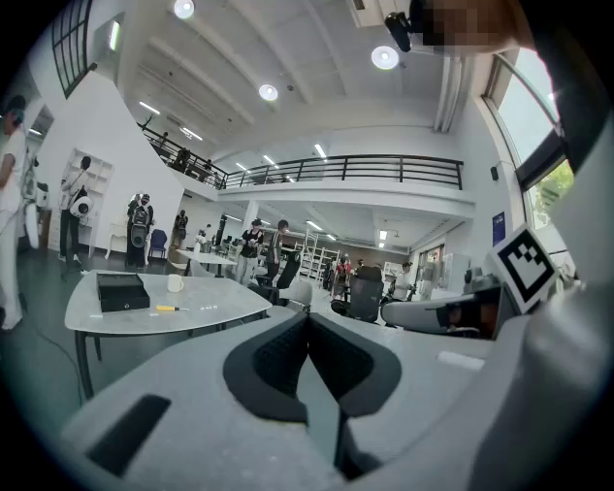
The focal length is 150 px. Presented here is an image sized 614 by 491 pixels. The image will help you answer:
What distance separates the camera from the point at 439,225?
11.237 ft

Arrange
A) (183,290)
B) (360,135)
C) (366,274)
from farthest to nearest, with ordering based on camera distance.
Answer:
(360,135), (366,274), (183,290)

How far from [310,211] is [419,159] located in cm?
332.2

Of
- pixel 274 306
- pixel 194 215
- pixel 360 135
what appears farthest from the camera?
pixel 194 215

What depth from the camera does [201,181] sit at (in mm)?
4722

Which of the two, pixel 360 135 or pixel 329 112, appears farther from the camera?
pixel 329 112

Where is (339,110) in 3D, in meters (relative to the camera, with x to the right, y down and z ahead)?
(1.084, -4.463, 3.695)

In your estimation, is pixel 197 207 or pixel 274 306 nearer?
pixel 274 306

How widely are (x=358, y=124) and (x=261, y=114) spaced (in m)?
4.334

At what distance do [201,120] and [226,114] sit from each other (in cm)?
155.7

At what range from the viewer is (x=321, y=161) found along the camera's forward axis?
3826 millimetres

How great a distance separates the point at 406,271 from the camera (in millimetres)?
3385

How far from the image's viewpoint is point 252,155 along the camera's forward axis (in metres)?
6.729

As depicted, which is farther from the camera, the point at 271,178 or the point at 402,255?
the point at 402,255

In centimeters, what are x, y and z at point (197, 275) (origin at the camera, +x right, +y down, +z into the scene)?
(-117.1, 32.4, 134.7)

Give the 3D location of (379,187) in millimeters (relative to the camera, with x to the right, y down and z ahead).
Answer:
(1495, -1183, 2699)

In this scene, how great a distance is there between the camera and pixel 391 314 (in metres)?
0.141

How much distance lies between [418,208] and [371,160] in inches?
65.99

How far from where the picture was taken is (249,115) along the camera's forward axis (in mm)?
4908

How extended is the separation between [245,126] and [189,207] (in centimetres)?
451.3

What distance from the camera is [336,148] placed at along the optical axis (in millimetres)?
3663

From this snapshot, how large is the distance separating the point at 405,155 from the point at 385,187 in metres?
1.202

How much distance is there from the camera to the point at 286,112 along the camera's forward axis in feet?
15.079
